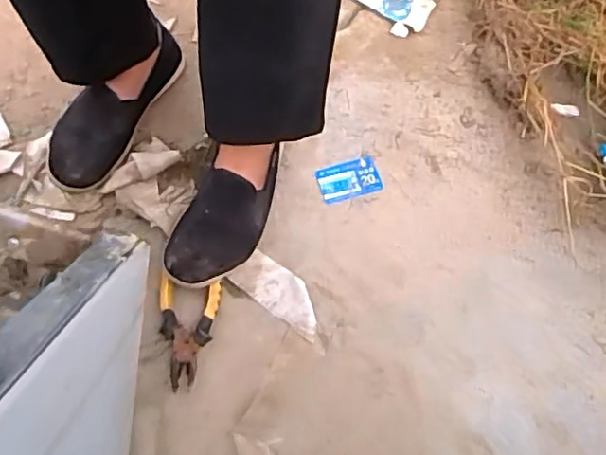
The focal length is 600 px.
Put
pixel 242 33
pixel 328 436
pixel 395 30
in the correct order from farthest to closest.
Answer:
pixel 395 30 > pixel 328 436 > pixel 242 33

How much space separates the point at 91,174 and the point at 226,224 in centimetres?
20.9

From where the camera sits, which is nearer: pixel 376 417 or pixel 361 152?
pixel 376 417

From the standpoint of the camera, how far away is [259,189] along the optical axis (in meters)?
0.779

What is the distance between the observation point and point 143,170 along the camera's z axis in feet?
2.632

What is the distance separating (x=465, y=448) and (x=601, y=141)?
0.464 m

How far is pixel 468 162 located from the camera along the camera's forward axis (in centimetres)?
87.6

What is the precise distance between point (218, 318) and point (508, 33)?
0.613 m

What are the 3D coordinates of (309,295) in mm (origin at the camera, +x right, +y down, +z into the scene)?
(8, 88, 781)

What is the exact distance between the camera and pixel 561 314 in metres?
0.801

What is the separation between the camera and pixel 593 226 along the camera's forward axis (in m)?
0.838

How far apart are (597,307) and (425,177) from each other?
288mm

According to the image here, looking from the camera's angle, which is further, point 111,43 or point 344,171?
point 344,171

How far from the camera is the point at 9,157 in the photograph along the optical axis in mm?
843

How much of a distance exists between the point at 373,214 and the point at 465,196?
13.8cm

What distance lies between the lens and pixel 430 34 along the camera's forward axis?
0.954m

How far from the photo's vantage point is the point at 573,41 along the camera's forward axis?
0.871 m

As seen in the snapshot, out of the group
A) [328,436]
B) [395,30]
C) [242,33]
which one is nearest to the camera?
[242,33]

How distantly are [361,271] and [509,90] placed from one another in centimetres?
34.5

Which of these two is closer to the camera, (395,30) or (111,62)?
(111,62)

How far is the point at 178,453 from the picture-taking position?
2.367 ft

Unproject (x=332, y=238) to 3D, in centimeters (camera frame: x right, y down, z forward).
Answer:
(4.1, 1.5, 83.2)

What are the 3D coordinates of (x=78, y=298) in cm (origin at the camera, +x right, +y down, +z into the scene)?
(-11.2, 3.5, 29.8)
